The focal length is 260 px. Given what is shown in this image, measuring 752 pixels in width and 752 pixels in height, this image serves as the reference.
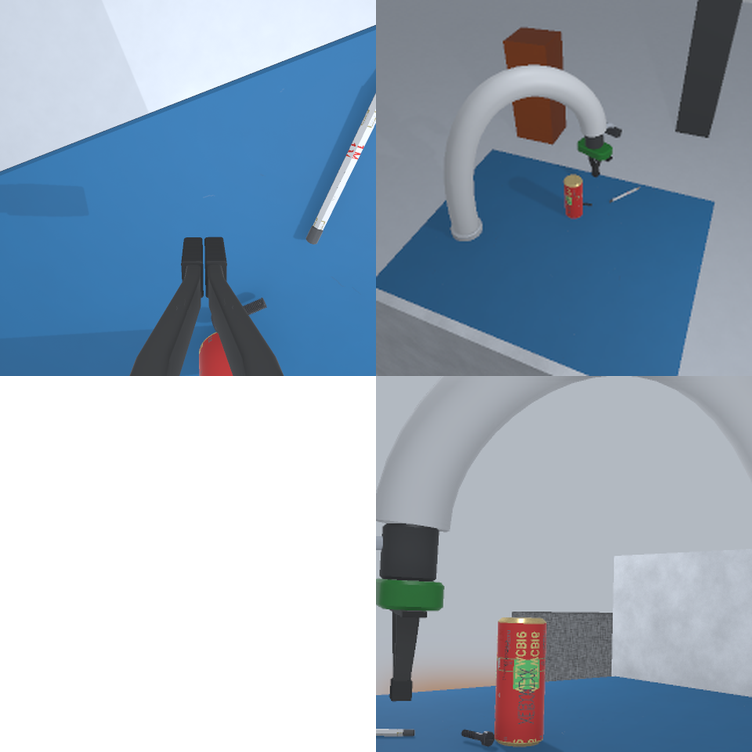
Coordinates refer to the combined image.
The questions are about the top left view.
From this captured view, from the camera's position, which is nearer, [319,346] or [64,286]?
[64,286]

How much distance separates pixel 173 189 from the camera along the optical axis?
17.4 cm

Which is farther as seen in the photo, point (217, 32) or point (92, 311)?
point (217, 32)

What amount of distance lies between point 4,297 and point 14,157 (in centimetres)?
87.4

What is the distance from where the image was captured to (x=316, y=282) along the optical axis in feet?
0.652

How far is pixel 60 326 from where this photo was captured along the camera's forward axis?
0.703 ft

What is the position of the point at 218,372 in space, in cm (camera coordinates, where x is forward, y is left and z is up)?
(18.1, -2.1, -12.6)

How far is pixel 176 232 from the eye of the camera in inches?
7.28

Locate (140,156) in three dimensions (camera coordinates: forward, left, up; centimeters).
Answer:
(16.7, 3.0, 2.0)

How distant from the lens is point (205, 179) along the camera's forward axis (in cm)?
17.1

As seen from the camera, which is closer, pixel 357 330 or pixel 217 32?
pixel 357 330

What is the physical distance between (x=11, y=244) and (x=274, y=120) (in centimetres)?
19.4

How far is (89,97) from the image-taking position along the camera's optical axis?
33.80 inches

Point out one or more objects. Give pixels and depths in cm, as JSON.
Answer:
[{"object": "pencil", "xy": [352, 154], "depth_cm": 15.8}]

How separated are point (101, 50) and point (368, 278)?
0.879 m

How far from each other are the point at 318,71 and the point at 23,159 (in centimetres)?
101.0

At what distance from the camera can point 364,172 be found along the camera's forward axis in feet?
0.553

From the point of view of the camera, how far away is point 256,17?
2.544 ft
